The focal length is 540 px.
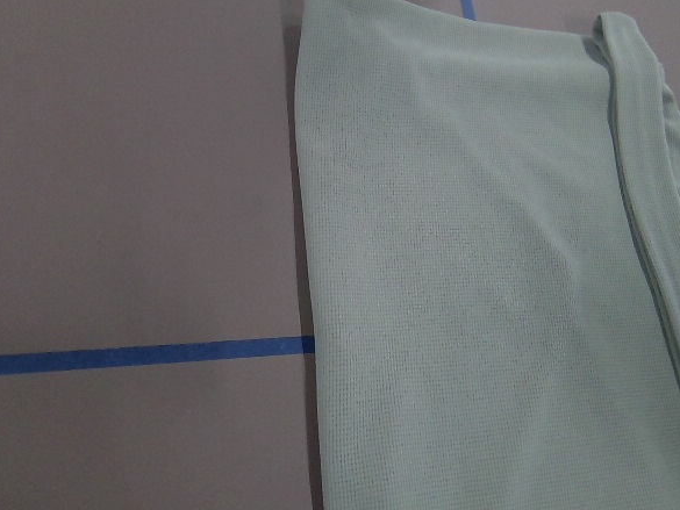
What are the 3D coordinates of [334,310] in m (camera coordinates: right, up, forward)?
(-0.003, -0.033, 0.315)

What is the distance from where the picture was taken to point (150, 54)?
34.8 centimetres

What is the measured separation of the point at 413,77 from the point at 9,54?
258 millimetres

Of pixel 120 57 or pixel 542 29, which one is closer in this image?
pixel 120 57

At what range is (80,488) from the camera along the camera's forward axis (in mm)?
261

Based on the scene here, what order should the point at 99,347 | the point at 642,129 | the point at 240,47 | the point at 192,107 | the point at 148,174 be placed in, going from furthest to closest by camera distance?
1. the point at 642,129
2. the point at 240,47
3. the point at 192,107
4. the point at 148,174
5. the point at 99,347

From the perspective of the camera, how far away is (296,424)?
292 mm

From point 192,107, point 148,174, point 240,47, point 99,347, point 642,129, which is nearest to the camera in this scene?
point 99,347

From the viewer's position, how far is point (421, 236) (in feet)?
1.129

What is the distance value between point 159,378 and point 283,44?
0.234 m

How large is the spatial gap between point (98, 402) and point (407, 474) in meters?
0.167

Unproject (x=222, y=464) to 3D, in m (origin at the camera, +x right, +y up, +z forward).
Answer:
(-0.060, -0.108, 0.278)

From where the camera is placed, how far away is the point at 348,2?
0.394 metres

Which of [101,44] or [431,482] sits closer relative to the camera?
[431,482]

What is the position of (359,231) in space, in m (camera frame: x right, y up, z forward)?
(0.012, 0.014, 0.336)

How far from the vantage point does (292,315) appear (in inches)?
12.27

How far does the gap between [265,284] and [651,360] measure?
256mm

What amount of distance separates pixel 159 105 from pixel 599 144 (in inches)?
12.40

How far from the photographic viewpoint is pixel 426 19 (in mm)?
408

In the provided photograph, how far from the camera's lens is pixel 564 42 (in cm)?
43.5

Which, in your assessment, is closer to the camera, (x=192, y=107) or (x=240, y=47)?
(x=192, y=107)

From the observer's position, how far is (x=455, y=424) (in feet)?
1.011

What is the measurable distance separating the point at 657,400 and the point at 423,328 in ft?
0.535
